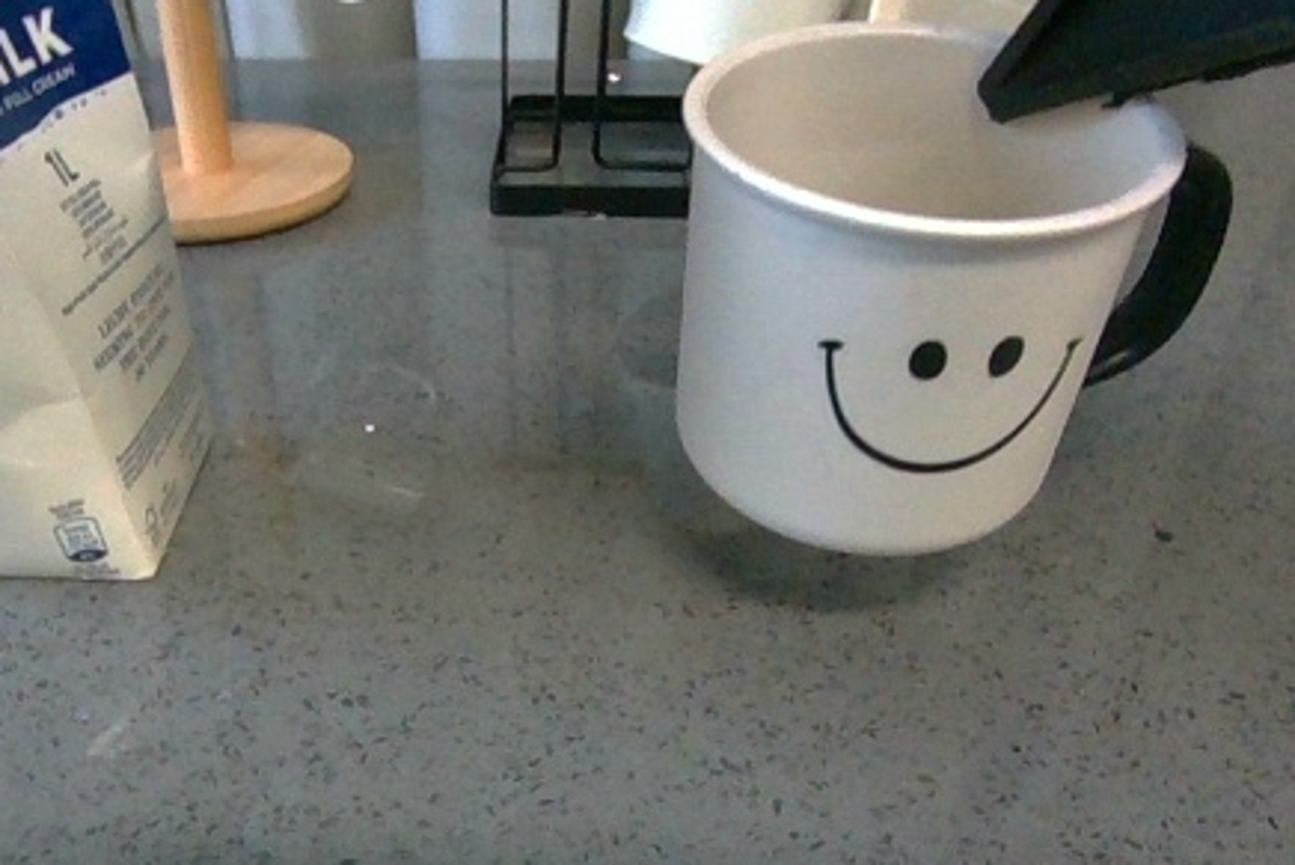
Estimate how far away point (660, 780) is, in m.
0.244
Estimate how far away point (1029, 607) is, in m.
0.288
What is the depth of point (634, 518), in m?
0.318
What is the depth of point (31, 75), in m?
0.265
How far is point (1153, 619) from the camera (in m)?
0.285
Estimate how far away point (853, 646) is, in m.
0.277
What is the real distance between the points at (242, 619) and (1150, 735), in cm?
21.0
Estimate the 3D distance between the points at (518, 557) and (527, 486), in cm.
3.5
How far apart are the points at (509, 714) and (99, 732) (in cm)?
9.1
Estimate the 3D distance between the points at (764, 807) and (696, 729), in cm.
2.4
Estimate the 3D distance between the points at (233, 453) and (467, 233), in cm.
18.6
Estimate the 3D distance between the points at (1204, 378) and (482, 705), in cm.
28.0
